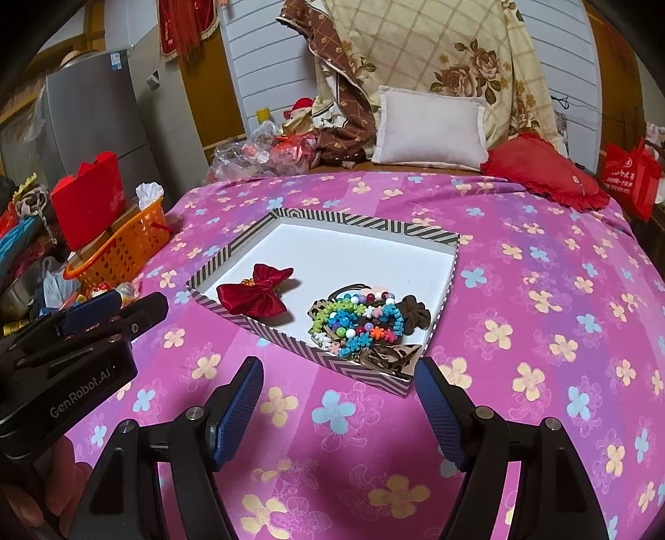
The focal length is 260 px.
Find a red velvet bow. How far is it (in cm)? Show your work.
Position in the image: (254, 291)
Endpoints: (217, 285), (278, 295)
Apparent size = √((278 - 217)² + (295 - 285)²) = 62 px
True size ≈ 7.4 cm
Depth = focal length × true size / apparent size = 260 × 7.4 / 62 = 31.0 cm
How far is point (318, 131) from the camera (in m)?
0.830
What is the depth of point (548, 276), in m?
0.277
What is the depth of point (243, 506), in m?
0.152
